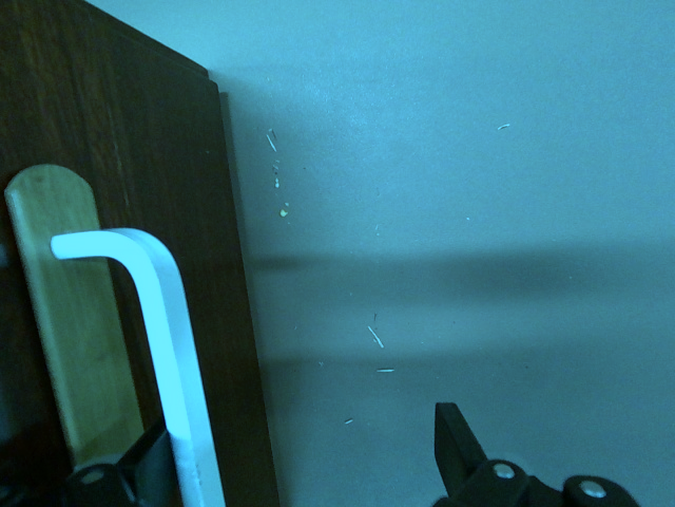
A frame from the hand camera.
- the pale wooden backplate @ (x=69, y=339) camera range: 125 millimetres
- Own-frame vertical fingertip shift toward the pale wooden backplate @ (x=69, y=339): up
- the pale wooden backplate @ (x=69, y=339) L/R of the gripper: left
